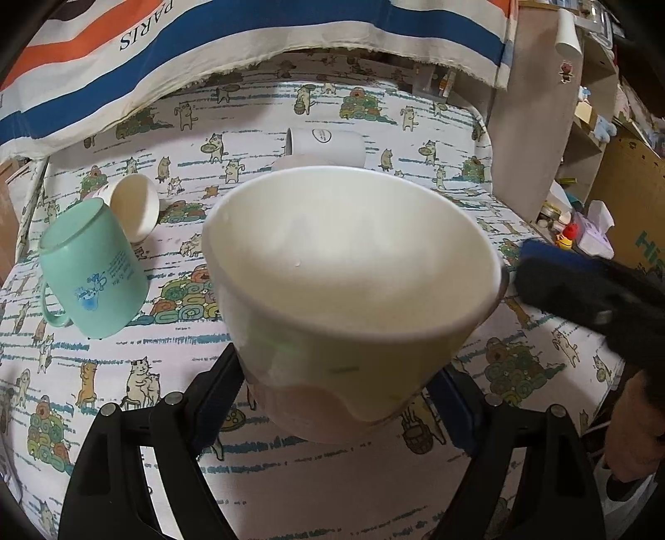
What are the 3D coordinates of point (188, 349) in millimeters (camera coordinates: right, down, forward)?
(-101, 51, 156)

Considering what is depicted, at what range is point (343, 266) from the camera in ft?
0.379

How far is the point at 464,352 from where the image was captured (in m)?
0.176

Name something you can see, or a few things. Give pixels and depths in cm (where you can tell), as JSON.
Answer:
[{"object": "white mug", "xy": [326, 146], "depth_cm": 32.2}, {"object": "cream cup", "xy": [135, 208], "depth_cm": 23.6}, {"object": "mint mug", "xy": [92, 270]}, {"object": "striped cloth", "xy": [249, 42]}]

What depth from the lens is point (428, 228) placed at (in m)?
0.092

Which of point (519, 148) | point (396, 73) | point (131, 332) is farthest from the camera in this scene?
point (396, 73)

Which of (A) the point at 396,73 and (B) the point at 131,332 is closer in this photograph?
(B) the point at 131,332

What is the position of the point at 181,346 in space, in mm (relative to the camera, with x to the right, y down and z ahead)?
(-108, 50, 156)

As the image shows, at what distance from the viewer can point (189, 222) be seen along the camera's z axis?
0.878 feet

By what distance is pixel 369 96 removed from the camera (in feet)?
1.187

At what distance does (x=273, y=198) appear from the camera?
0.283ft

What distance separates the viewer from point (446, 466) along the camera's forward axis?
113mm

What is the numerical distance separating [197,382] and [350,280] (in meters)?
0.079

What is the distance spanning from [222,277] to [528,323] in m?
0.275

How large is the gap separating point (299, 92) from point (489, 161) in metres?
0.422

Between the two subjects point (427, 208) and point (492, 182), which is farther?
point (492, 182)

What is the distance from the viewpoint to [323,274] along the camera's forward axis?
0.116 meters

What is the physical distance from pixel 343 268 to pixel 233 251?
0.054 m
